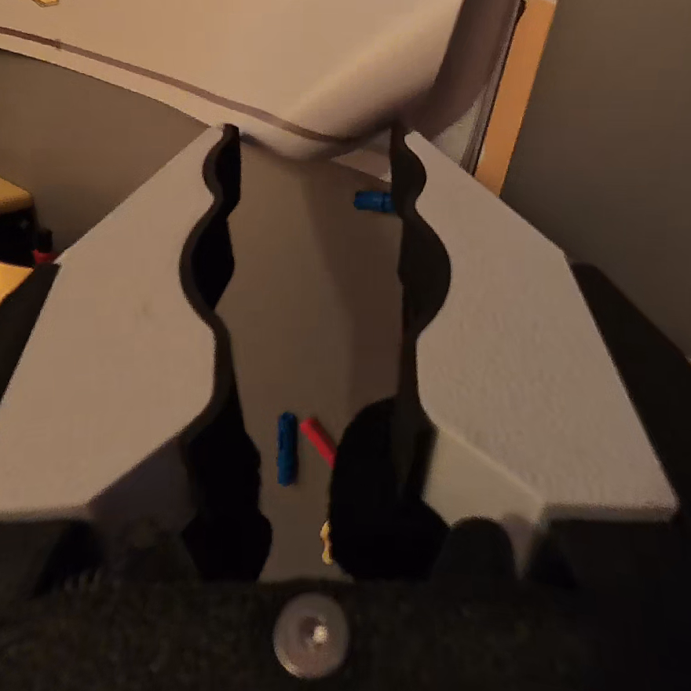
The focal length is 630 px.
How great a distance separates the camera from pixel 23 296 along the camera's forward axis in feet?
0.285

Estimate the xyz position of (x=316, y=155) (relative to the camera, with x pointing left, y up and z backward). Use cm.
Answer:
(0.8, 5.2, -16.4)

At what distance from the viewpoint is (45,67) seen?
0.202 metres

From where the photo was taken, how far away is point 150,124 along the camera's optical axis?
0.621 feet

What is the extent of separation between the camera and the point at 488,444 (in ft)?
0.239

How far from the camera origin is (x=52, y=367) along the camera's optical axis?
0.259ft

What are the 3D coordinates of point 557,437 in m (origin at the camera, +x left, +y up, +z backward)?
(-0.023, -0.009, -0.074)

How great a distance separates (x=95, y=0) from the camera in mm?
177

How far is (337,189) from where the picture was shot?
0.166m

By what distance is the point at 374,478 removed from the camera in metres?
0.197

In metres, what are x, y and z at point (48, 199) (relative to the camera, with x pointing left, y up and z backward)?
(0.113, 0.057, -0.229)

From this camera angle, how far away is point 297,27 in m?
0.150
